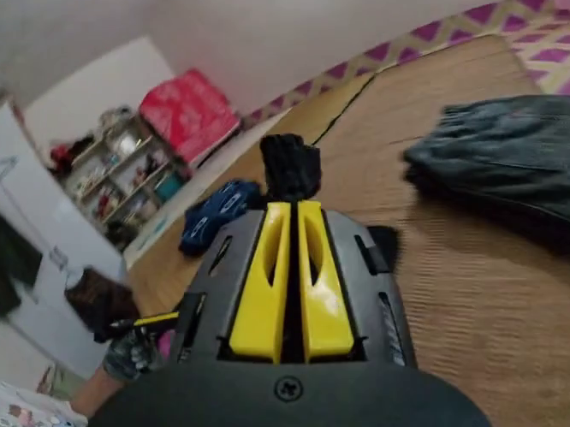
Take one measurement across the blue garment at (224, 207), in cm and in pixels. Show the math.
Real size ~ 34.0 cm
Edges: (179, 244), (255, 182)
Size in the image = sqrt((255 - 179)**2 + (244 - 182)**2) = 98 px
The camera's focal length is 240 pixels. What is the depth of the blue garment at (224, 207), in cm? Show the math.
Depth = focal length * real size / size in the image = 240 * 34.0 / 98 = 83.3 cm
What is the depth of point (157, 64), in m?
2.63
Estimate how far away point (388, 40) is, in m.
1.43
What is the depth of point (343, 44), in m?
1.62
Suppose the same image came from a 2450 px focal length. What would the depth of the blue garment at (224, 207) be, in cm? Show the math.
Depth = focal length * real size / size in the image = 2450 * 34.0 / 98 = 850.0 cm
